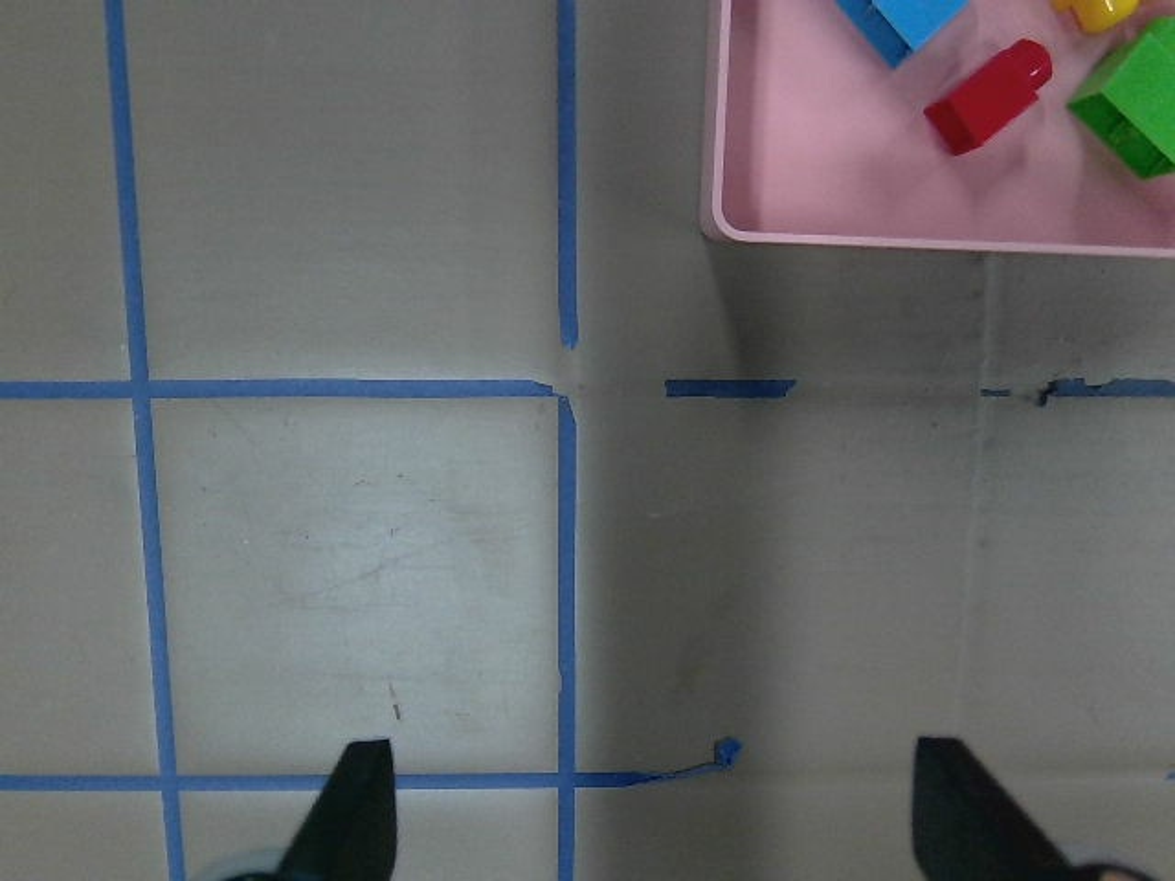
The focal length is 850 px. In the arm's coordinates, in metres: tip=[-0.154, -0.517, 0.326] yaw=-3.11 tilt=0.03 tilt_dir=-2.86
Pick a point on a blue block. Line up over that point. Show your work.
Blue block: at (895, 37)
Going straight down, the gripper lands at: (601, 482)
Error right in the image ≈ 0.157 m
Error up in the image ≈ 0.234 m
Image right, in the arm's axes = (cos(yaw), sin(yaw)) = (cos(-3.11), sin(-3.11)) = (-1.000, -0.032)
Image up, in the arm's axes = (-sin(yaw), cos(yaw)) = (0.032, -1.000)
Move = error right × image right + error up × image up = 0.157 × (-1.000, -0.032) + 0.234 × (0.032, -1.000) = (-0.150, -0.239) m
New position = tip + move = (-0.154, -0.517) + (-0.150, -0.239) = (-0.304, -0.756) m
Length of the move = √((-0.150)² + (-0.239)²) = 0.282 m
Lined up before the move (within 0.02 m)? 0.282 ≥ 0.02, so no
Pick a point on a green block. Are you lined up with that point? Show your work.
Green block: at (1124, 101)
Going straight down, the gripper lands at: (601, 482)
Error right in the image ≈ 0.269 m
Error up in the image ≈ 0.196 m
Image right, in the arm's axes = (cos(yaw), sin(yaw)) = (cos(-3.11), sin(-3.11)) = (-1.000, -0.032)
Image up, in the arm's axes = (-sin(yaw), cos(yaw)) = (0.032, -1.000)
Move = error right × image right + error up × image up = 0.269 × (-1.000, -0.032) + 0.196 × (0.032, -1.000) = (-0.263, -0.205) m
New position = tip + move = (-0.154, -0.517) + (-0.263, -0.205) = (-0.417, -0.722) m
Length of the move = √((-0.263)² + (-0.205)²) = 0.333 m
Lined up (within 0.02 m)? 0.333 ≥ 0.02, so no
